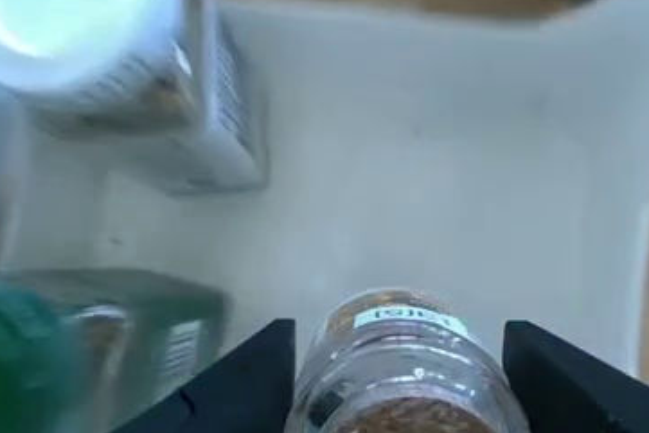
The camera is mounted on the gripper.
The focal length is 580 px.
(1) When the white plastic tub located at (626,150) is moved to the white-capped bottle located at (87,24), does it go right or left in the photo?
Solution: Left
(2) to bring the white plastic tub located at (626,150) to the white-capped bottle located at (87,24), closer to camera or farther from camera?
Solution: Closer
